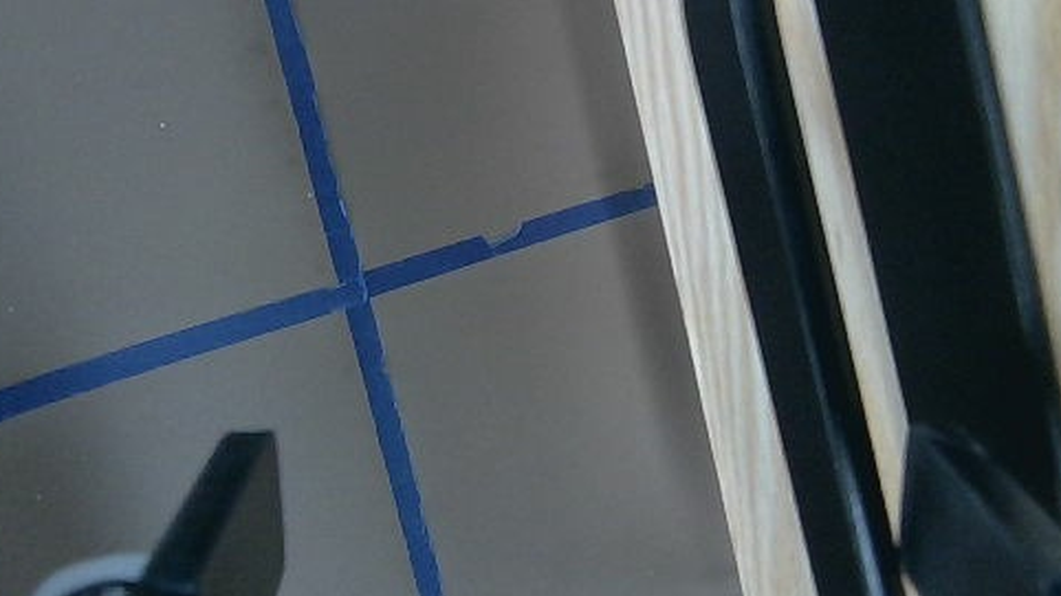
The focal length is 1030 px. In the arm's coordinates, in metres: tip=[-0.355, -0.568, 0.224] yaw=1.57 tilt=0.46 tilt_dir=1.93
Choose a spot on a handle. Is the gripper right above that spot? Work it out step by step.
Handle: at (784, 234)
Spot straight below the gripper: (292, 293)
Error right in the image ~ 0.016 m
Error up in the image ~ 0.035 m
Image right, in the arm's axes = (cos(yaw), sin(yaw)) = (cos(1.57), sin(1.57)) = (0.001, 1.000)
Image up, in the arm's axes = (-sin(yaw), cos(yaw)) = (-1.000, 0.001)
Move = error right * image right + error up * image up = 0.016 * (0.001, 1.000) + 0.035 * (-1.000, 0.001) = (-0.035, 0.016) m
Target = tip + move = (-0.355, -0.568) + (-0.035, 0.016) = (-0.390, -0.552) m
Length of the move = sqrt((-0.035)**2 + 0.016**2) = 0.038 m
Lined up (within 0.02 m)? 0.038 >= 0.02, so no
